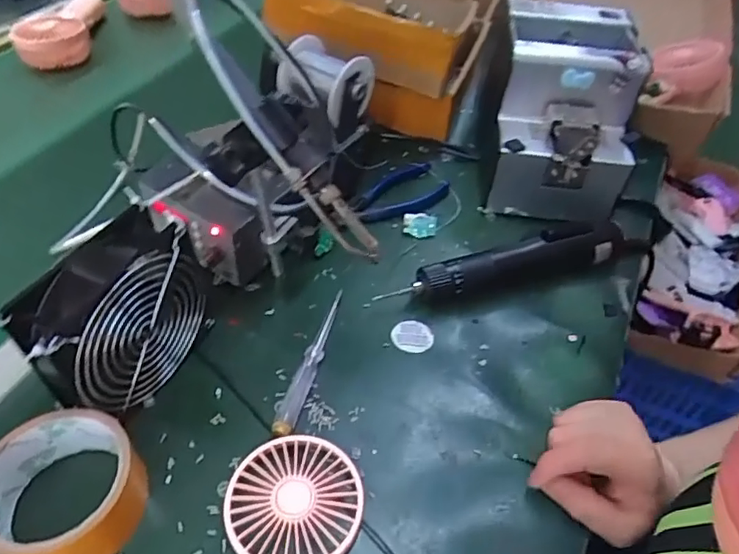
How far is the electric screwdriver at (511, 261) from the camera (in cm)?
51.3
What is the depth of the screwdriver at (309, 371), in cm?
44.8
